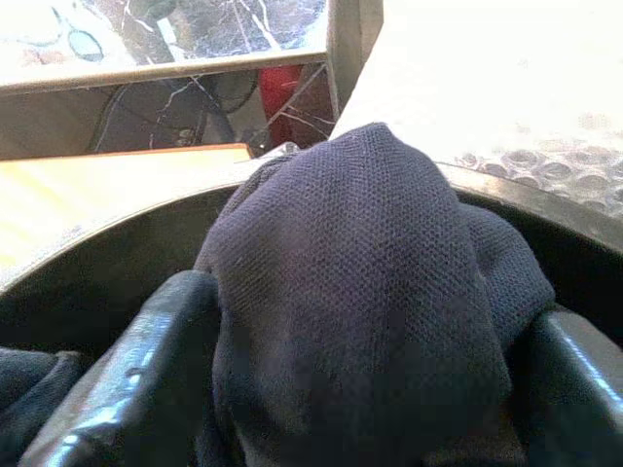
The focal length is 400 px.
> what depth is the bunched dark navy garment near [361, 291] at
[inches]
2.8
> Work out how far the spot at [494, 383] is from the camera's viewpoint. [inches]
2.8
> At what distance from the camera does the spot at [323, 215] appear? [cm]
7.4
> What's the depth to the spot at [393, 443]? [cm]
7.3
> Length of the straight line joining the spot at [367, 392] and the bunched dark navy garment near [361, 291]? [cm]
1.9
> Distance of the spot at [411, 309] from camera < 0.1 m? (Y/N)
Y.
